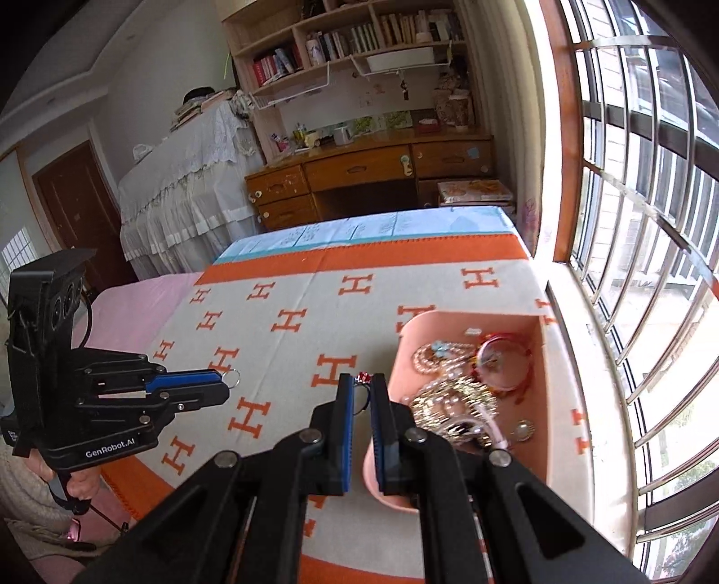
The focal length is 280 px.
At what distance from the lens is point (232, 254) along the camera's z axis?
620 millimetres

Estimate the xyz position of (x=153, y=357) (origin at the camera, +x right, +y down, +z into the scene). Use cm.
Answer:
(-37.7, 8.8, 39.3)

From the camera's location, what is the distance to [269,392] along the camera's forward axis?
0.288 m

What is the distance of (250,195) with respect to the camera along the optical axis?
128.1 cm

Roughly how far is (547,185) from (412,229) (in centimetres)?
40.8

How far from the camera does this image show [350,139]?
3.676 feet

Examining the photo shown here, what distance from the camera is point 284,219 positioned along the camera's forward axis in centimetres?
133.9

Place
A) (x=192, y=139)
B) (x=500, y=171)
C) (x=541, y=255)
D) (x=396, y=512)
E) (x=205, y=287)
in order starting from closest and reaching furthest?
1. (x=396, y=512)
2. (x=205, y=287)
3. (x=541, y=255)
4. (x=500, y=171)
5. (x=192, y=139)

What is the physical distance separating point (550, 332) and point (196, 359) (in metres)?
0.475

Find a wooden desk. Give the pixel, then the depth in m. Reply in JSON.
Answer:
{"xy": [369, 175], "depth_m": 1.090}

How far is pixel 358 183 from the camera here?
1125mm

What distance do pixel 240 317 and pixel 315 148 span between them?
129.0 centimetres

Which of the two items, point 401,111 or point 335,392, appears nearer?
point 335,392

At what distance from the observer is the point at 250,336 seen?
368 mm

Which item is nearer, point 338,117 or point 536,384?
point 536,384

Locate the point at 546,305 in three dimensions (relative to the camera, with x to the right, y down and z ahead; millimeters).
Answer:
(225, -5, 278)

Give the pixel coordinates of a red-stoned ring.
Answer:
(363, 379)

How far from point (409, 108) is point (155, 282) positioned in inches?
63.17

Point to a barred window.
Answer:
(638,224)

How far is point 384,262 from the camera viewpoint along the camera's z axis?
0.421m
